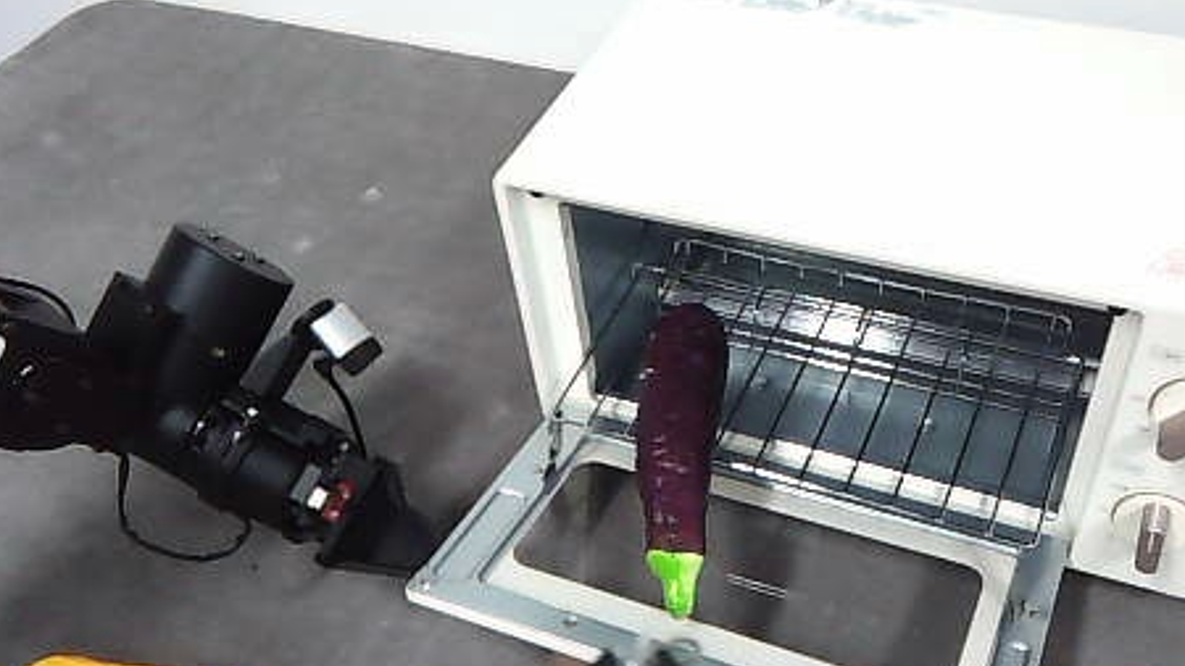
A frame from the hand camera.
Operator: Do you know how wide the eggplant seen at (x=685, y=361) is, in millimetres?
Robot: It measures about 37 millimetres.
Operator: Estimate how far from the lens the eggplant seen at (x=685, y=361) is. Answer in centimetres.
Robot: It's about 61.5 centimetres away.
